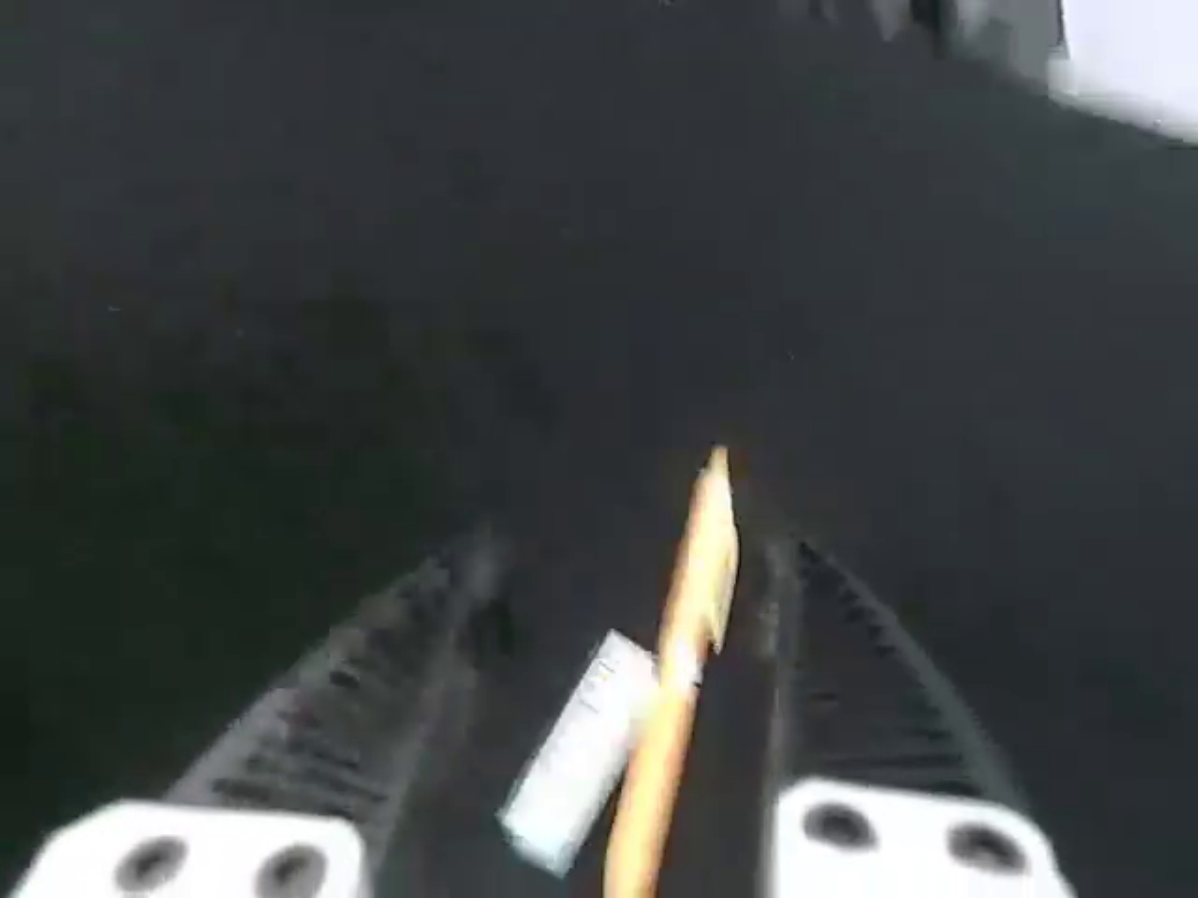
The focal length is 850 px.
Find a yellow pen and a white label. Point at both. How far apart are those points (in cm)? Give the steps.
Yellow pen: at (697, 573), depth ≈ 27.0 cm
White label: at (581, 747), depth ≈ 24.7 cm
Gap across the image ≈ 5.9 cm
Depth gap = 27.0 - 24.7 = 2.3 cm
Distance = sqrt(gap across the image^2 + depth gap^2) = sqrt(5.9^2 + 2.3^2) = 6.3 cm
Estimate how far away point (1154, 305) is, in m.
0.345
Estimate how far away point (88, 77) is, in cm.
30.9
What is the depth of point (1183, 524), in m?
0.310
